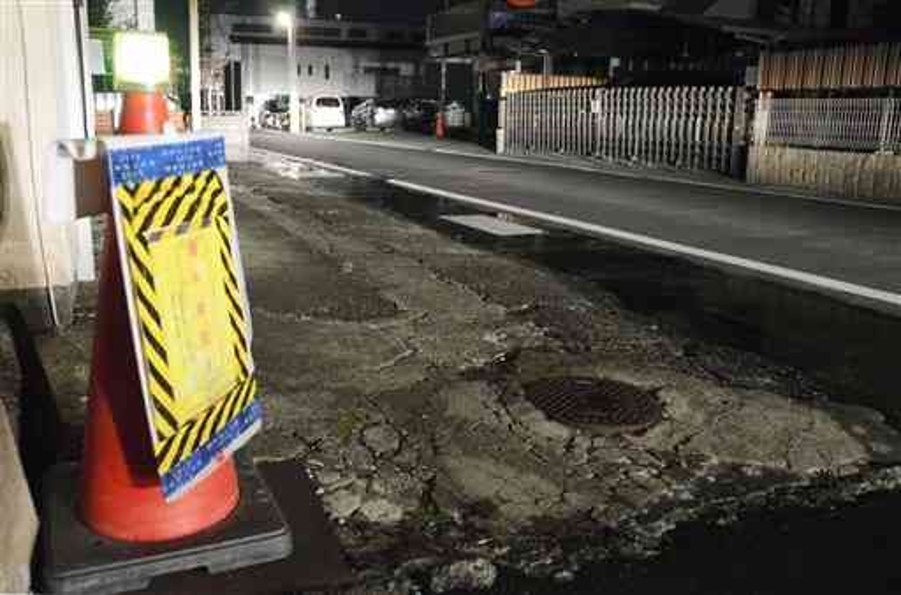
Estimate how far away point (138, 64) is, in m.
2.650
